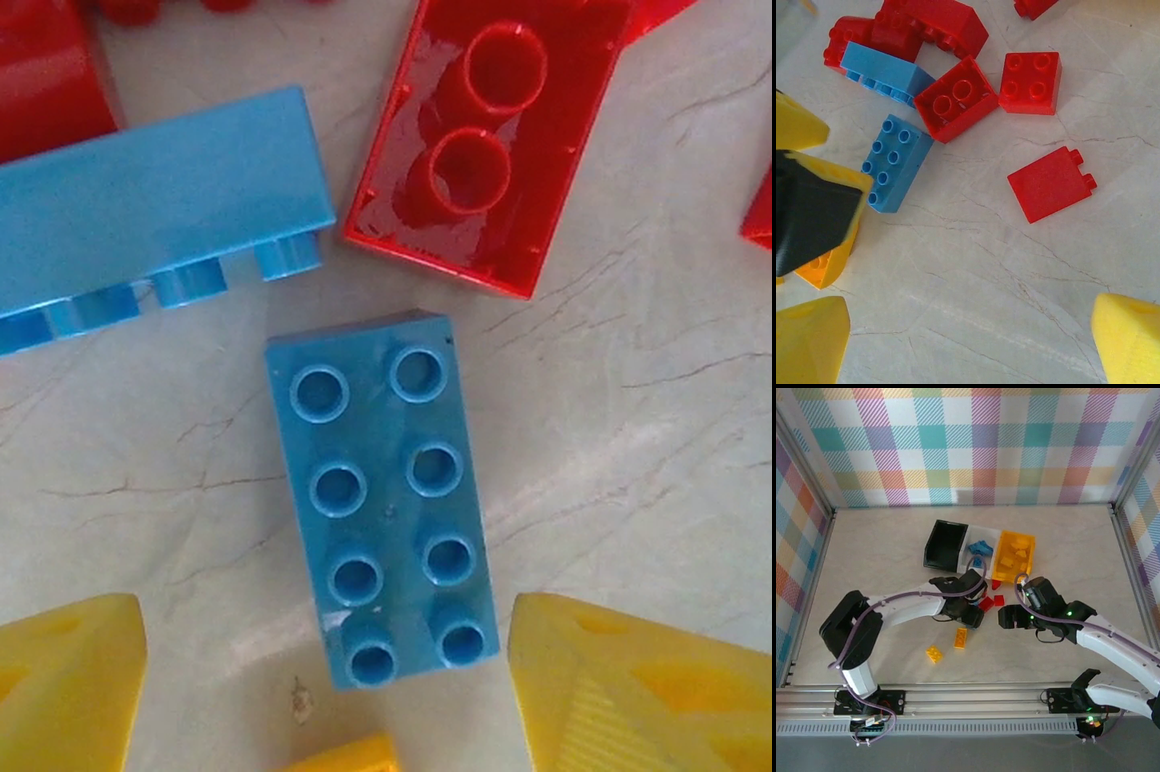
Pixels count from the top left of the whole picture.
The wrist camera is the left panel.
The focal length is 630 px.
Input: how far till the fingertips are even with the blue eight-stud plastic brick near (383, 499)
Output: About 0.019m.
